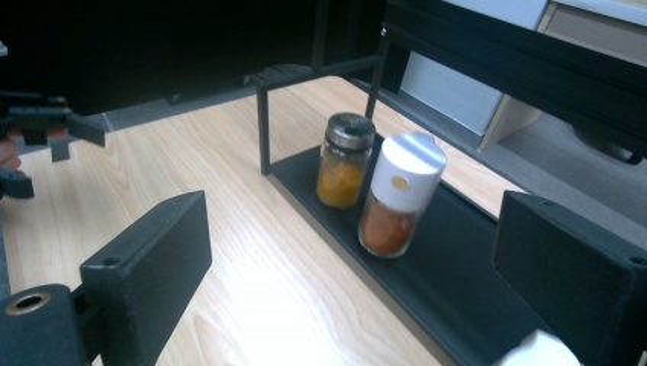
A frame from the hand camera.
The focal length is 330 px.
**delta depth the point at (597, 195) vs the point at (78, 25)?**
0.22 m

**From the camera's point of view, is the point at (318, 214) or the point at (518, 263) farther away?**
The point at (318, 214)

**Depth of the point at (203, 90) from the viewer?**
1.81 m

